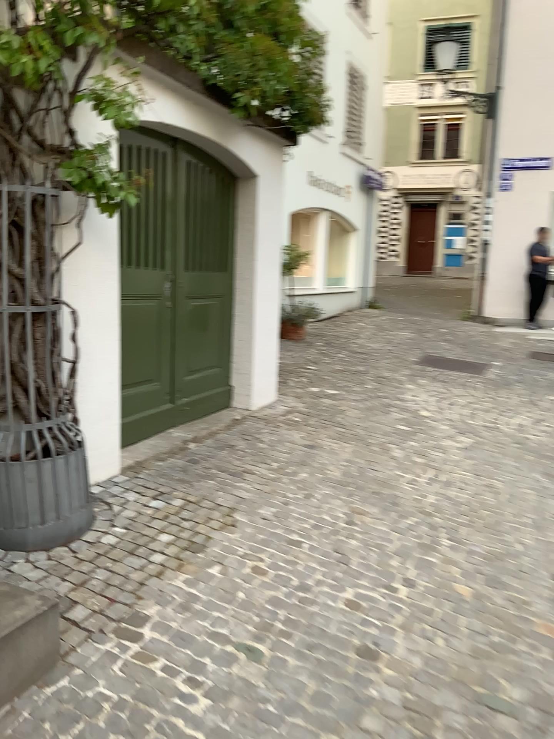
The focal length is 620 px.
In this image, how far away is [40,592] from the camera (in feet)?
6.80

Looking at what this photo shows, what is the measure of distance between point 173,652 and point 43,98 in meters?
2.26

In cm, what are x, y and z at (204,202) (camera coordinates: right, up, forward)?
(-51, 116, 432)

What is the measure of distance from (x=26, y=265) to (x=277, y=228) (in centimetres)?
260

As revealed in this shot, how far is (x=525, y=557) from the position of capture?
300cm

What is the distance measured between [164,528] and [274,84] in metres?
2.73

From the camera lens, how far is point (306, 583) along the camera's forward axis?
254 cm

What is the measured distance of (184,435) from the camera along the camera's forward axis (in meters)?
4.12

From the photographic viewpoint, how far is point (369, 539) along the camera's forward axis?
9.73ft

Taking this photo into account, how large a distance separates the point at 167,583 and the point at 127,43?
2607 mm

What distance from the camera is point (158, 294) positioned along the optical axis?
3.95 metres

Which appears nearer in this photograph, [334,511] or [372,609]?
[372,609]

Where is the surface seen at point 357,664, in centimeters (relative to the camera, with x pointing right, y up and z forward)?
(27, -101, 210)

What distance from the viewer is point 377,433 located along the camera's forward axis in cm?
467

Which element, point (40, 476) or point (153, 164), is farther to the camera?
point (153, 164)

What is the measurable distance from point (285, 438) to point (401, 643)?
2.20 m

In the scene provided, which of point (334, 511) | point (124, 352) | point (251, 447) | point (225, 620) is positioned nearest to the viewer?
point (225, 620)

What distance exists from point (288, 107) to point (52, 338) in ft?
8.48

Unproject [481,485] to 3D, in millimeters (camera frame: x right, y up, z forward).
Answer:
(1281, -740, 3869)

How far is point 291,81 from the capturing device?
4.18 m

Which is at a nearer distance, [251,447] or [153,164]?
[153,164]

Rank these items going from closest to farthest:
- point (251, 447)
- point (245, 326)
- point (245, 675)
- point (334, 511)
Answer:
point (245, 675)
point (334, 511)
point (251, 447)
point (245, 326)

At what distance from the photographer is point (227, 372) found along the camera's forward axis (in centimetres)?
487
